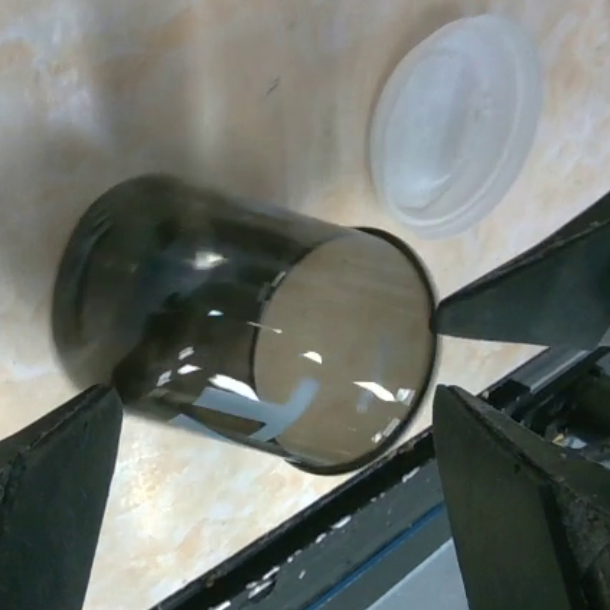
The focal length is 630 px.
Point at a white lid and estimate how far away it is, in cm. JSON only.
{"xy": [460, 101], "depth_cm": 27.9}
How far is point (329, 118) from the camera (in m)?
0.233
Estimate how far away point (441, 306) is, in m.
0.207
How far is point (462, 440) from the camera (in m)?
0.126
